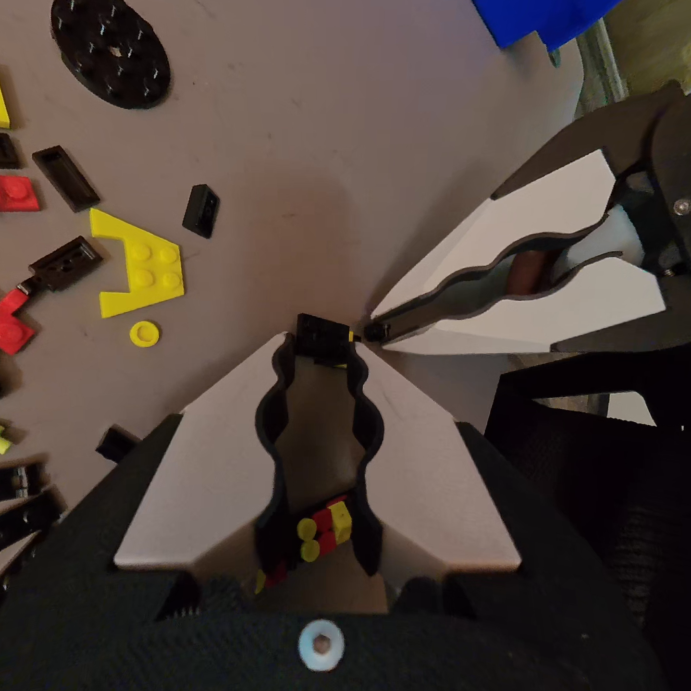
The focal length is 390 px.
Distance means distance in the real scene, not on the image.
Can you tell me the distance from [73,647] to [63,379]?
0.250ft

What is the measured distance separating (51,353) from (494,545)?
0.385ft

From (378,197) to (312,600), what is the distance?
189mm

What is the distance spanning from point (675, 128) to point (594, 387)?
0.342 metres

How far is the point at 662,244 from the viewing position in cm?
15.6

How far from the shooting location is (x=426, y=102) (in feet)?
0.803

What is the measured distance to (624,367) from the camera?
14.68 inches

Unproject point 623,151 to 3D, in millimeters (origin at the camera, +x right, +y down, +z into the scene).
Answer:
(101, -69, 155)

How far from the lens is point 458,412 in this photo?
23.4cm

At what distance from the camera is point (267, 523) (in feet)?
0.221

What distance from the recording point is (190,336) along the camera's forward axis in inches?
5.10

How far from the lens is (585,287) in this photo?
0.499 ft

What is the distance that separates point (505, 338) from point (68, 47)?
0.167m

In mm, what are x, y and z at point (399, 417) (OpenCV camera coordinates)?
(13, 19, 95)

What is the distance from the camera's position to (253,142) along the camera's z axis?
0.158m

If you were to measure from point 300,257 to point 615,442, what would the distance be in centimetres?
24.0

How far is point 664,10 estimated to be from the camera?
3.457 metres

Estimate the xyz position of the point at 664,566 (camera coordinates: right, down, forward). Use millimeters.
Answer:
(148, 104, 178)
